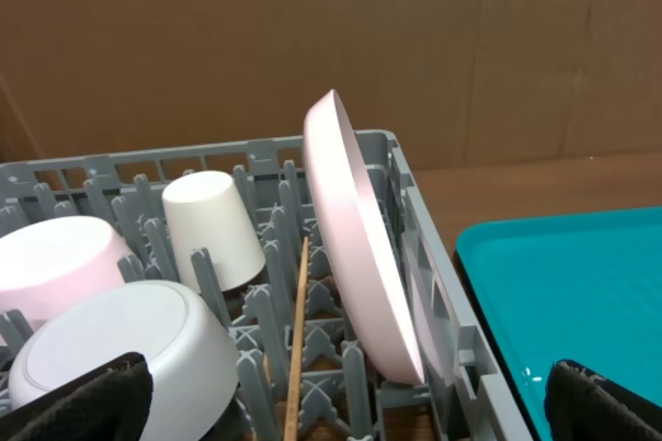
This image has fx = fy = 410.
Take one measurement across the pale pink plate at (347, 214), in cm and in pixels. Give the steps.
Actual span ≈ 14.5 cm
Edge pixels: (316, 104), (398, 382)
Apparent span = √((398 − 316)² + (382 − 104)²) = 290 px
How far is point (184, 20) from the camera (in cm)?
49.4
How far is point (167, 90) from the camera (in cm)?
53.8
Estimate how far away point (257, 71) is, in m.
0.530
